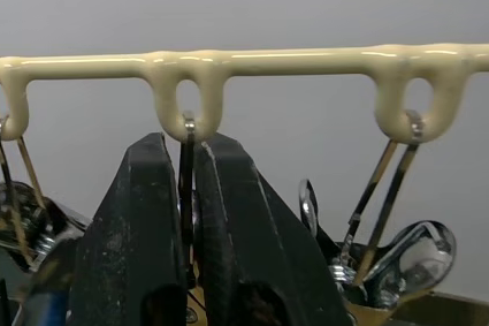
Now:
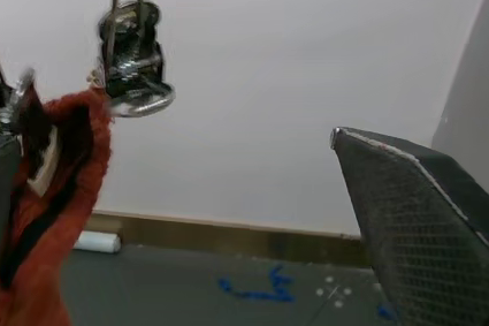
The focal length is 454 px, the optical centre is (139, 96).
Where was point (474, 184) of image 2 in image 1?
on the gripper
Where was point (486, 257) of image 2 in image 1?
on the gripper
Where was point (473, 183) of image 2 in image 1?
on the gripper
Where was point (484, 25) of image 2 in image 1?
out of view
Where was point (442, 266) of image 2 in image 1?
on the gripper
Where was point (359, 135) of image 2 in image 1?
on the gripper
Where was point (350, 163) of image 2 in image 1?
on the gripper
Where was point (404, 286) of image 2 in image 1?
on the gripper
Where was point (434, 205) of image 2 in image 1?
on the gripper
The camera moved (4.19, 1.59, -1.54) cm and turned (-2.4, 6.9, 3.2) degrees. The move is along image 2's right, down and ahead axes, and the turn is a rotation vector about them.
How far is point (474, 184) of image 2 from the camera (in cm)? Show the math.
Match in image 1: it moves with the camera, so can't triangulate
Depth ≈ 7.2 cm
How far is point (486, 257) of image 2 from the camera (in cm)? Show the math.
Match in image 1: it moves with the camera, so can't triangulate
Depth ≈ 6.1 cm
